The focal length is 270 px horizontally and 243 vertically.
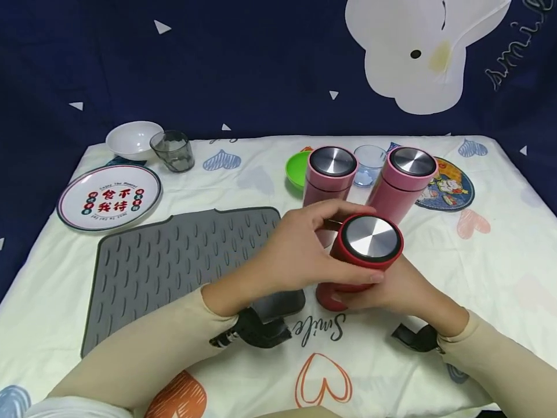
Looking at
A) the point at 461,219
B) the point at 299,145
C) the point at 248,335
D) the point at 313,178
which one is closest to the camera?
the point at 248,335

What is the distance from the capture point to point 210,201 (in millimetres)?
555

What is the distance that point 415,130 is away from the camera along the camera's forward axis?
68.7 cm

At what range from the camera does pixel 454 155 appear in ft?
2.07

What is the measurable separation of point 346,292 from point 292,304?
129mm

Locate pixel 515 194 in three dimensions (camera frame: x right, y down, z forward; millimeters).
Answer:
(525, -35, 558)

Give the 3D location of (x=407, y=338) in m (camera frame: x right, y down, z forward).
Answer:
(0.172, 0.191, 0.347)

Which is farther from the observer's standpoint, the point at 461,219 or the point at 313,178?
the point at 461,219

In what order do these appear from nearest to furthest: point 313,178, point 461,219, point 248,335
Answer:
point 248,335, point 313,178, point 461,219

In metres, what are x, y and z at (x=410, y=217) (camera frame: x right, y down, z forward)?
(0.264, 0.019, 0.523)

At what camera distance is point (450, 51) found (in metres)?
0.49

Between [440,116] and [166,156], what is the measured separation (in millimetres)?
643

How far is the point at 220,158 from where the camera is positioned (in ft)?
2.07

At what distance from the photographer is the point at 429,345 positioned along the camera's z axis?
335mm

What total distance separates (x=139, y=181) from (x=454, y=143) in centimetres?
74.7

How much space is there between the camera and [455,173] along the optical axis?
0.60m

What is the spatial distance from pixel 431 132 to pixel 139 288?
75.8 centimetres

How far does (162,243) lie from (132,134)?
29.4cm

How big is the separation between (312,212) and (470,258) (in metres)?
0.40

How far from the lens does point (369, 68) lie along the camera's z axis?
52.5cm

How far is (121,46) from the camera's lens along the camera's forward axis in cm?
52.5

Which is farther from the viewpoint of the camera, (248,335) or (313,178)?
(313,178)
